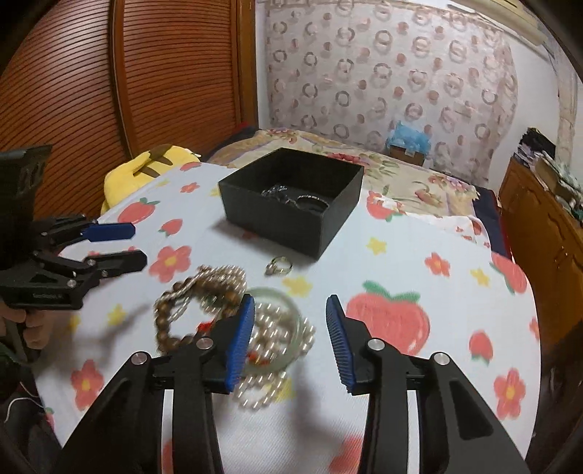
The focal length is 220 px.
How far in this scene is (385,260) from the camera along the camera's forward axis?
22.3 cm

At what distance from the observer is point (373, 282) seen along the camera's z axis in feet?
0.668

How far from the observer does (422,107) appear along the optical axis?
137.3 cm

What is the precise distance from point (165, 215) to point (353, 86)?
1.956m

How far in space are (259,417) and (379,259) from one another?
0.186 metres

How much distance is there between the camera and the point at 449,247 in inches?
9.24

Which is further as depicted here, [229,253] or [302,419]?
[229,253]

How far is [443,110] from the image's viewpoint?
1.275m

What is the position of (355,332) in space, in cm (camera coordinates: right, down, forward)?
(2.6, 3.5, 8.4)

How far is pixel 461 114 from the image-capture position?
1.194 metres

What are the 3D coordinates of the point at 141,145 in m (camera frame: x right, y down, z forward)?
(-0.624, -0.420, 0.718)

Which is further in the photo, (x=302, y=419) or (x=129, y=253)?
(x=129, y=253)

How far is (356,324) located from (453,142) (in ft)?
6.804

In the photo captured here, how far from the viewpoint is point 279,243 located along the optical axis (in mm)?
241

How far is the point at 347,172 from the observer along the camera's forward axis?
27.5 centimetres

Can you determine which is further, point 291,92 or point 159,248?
point 291,92

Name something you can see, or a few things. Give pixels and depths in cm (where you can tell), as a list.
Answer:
- pearl-like bead string [270, 321]
- brown wooden bead bracelet [171, 314]
- open black box [277, 222]: 22.1 cm
- small ring [279, 265]
- pale green bangle [278, 295]

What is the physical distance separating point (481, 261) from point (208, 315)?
1.069 feet
